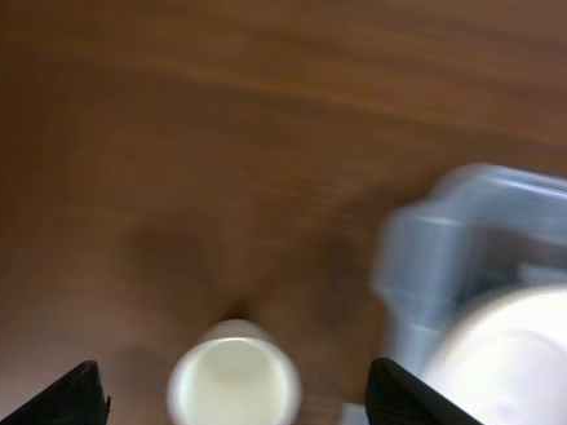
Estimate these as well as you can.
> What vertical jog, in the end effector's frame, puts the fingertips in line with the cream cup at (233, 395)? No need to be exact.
Go 0.16m down.
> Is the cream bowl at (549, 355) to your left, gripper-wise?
No
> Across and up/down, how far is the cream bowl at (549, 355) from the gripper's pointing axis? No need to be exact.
The gripper should go 0.24m right and 0.16m down.
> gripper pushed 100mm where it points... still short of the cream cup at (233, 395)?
Yes
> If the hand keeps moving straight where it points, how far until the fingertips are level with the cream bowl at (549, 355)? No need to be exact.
0.18m from the fingertips.
